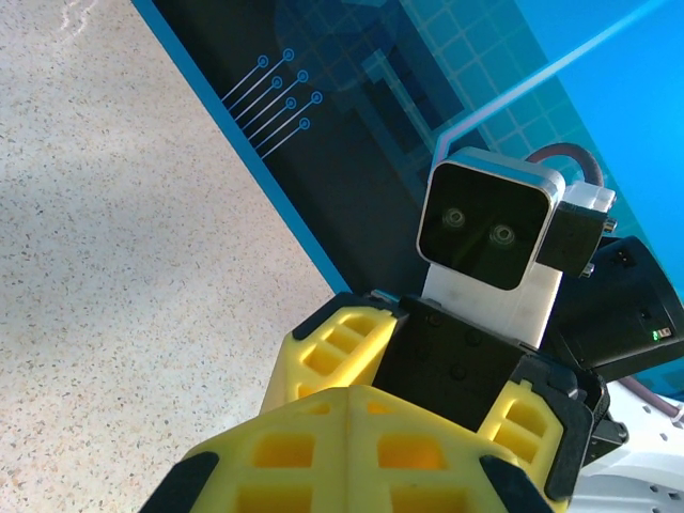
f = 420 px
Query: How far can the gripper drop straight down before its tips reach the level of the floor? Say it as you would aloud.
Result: two hundred seventy-five millimetres
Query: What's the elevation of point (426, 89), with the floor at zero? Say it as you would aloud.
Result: two hundred sixty-seven millimetres
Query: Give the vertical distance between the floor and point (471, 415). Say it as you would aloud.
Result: two hundred seventy millimetres
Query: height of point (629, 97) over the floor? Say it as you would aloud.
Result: four hundred sixty-three millimetres
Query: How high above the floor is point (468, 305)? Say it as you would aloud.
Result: two hundred eighty-five millimetres
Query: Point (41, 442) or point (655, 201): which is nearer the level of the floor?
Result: point (41, 442)
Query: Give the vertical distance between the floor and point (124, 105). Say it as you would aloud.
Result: zero millimetres
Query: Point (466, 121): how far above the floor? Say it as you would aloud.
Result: two hundred eighty-nine millimetres
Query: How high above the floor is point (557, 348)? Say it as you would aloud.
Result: two hundred ninety-nine millimetres
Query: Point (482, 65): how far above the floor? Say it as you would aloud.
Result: three hundred forty-two millimetres
